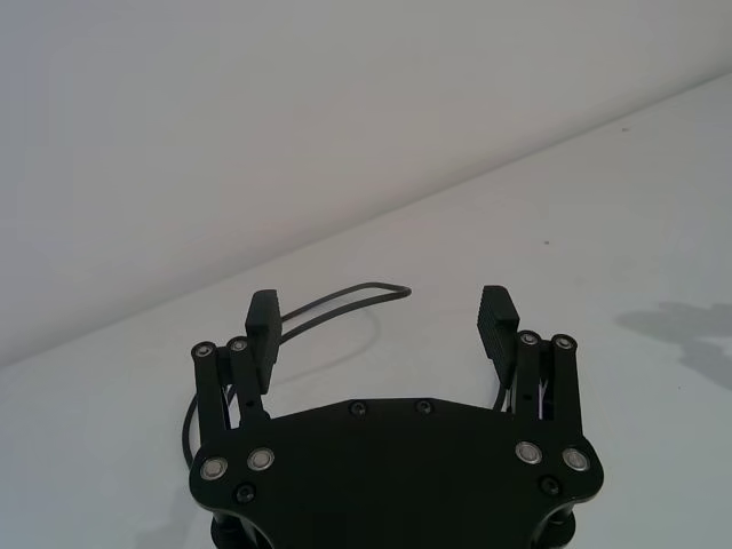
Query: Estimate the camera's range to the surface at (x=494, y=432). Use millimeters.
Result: ~115 millimeters
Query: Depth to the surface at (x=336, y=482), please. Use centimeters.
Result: ~10.6 centimeters
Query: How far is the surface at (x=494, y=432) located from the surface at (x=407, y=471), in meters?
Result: ~0.025 meters
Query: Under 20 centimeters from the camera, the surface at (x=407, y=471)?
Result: yes
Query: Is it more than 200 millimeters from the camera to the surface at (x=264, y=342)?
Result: no
